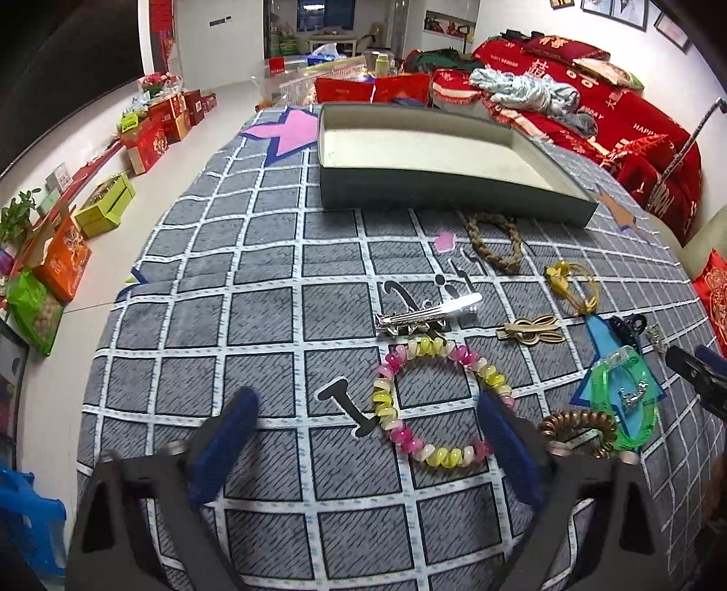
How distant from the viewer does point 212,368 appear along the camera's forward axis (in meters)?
0.127

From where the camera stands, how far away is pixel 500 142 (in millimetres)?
335

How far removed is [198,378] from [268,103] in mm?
903

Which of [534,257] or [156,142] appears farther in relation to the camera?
[156,142]

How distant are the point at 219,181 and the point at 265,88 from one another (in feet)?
2.306

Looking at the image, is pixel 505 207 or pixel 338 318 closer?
pixel 338 318

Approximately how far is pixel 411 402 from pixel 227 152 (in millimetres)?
328

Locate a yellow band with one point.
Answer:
(572, 286)

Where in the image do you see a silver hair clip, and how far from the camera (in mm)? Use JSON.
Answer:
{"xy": [427, 313], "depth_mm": 148}

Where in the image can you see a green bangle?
[629, 400]

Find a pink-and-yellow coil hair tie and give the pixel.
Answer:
(427, 404)

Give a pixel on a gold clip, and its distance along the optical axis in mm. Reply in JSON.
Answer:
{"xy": [531, 330], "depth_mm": 149}

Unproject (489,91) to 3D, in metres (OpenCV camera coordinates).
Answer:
(0.724, -1.304, 1.160)

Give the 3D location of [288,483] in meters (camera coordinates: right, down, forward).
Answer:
(-0.034, 0.074, 0.100)

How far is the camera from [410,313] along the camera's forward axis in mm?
148

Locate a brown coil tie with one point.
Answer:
[577, 431]

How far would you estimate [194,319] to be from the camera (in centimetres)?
14.1

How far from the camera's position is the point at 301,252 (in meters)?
0.174

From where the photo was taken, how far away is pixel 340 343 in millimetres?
142

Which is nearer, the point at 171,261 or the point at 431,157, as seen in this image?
the point at 171,261

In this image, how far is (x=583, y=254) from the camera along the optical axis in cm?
20.7

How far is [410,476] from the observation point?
0.106 m

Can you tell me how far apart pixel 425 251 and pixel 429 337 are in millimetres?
66
